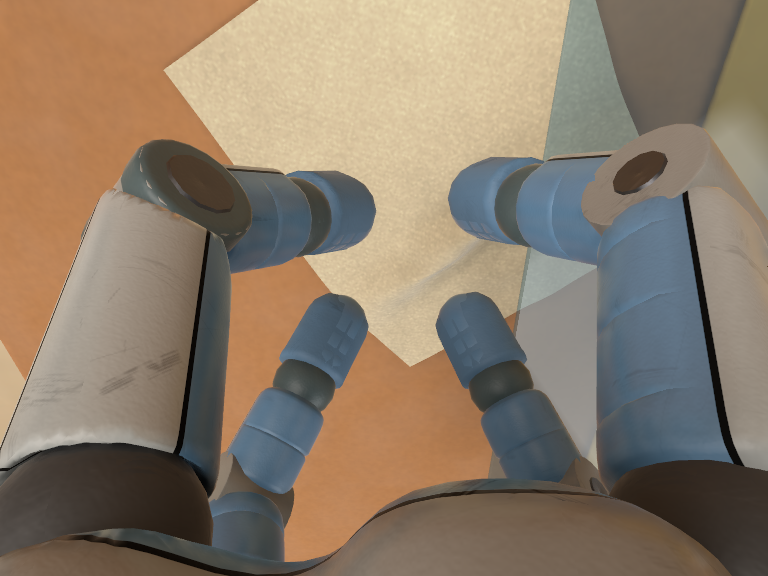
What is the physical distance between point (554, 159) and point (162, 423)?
0.089 metres

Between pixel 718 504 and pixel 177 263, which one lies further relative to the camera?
pixel 177 263

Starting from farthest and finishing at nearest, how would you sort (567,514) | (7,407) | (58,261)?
(7,407) > (58,261) > (567,514)

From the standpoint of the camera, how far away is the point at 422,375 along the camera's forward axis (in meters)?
0.344

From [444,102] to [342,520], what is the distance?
14.50 inches

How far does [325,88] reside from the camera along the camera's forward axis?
23.6 centimetres

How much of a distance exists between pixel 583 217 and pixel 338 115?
17.7 centimetres

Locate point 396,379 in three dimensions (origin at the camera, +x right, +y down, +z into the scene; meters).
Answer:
(0.008, 0.062, 0.347)

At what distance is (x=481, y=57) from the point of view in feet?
0.741

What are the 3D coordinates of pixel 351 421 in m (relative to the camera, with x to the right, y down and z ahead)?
(-0.024, 0.097, 0.374)

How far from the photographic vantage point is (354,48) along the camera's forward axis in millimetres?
226

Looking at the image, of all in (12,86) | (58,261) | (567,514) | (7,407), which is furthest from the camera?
(7,407)

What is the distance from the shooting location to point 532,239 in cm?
10.7

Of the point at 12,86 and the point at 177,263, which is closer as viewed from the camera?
the point at 177,263

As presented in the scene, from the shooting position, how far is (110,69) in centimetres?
23.5

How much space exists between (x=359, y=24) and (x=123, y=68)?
0.111 metres

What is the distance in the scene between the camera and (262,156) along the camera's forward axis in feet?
0.841

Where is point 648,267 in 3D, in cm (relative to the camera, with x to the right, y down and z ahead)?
(3.4, -0.3, 6.7)

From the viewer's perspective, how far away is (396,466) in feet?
1.326

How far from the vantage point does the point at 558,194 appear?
0.316 ft

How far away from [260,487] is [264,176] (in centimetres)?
8.2

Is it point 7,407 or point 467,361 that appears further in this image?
point 7,407

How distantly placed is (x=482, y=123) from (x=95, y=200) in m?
0.206
